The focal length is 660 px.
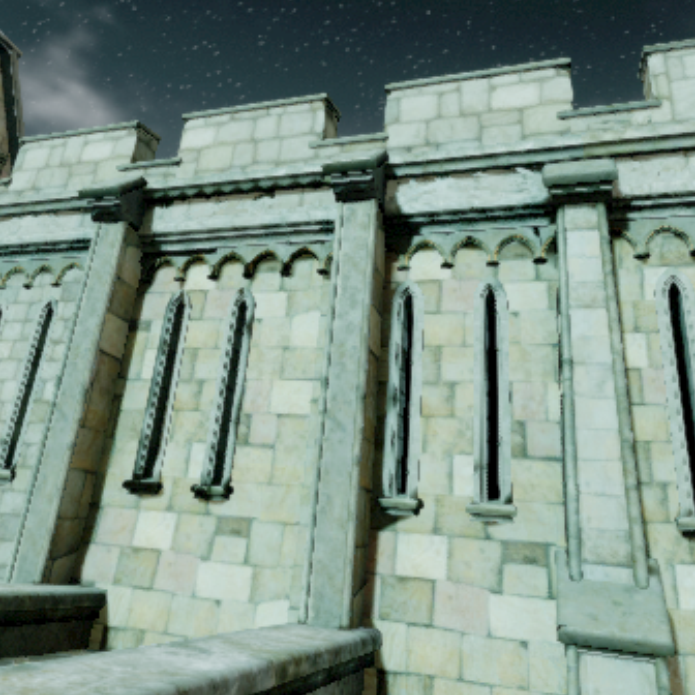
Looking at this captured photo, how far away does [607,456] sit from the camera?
6625mm

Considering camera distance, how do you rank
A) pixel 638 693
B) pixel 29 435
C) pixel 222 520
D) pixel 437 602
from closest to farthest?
pixel 638 693
pixel 437 602
pixel 222 520
pixel 29 435

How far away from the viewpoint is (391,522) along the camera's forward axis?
7.38m

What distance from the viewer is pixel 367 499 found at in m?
7.37

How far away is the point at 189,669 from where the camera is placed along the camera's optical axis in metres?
3.90

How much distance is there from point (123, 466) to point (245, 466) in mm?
1699

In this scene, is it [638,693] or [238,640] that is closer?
[238,640]

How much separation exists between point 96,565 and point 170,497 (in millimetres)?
1169

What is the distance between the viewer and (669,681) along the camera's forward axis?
19.1 feet

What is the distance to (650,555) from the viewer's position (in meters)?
6.60

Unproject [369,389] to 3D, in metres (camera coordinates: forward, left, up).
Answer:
(7.51, -0.23, -0.42)

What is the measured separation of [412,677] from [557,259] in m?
4.58

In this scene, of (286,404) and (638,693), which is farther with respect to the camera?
(286,404)

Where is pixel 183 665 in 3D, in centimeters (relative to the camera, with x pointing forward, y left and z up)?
(401, 94, -176)

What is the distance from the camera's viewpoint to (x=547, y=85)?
8.06 m

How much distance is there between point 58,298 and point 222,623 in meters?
5.18

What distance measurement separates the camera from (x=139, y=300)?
365 inches

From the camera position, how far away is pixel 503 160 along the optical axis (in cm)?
785

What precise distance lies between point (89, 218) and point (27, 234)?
114cm

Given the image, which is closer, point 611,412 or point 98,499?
point 611,412

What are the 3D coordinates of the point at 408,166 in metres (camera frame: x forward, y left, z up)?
(8.19, -0.77, 2.33)

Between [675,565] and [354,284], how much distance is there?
4139 millimetres

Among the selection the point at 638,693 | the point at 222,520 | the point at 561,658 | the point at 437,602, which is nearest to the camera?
the point at 638,693
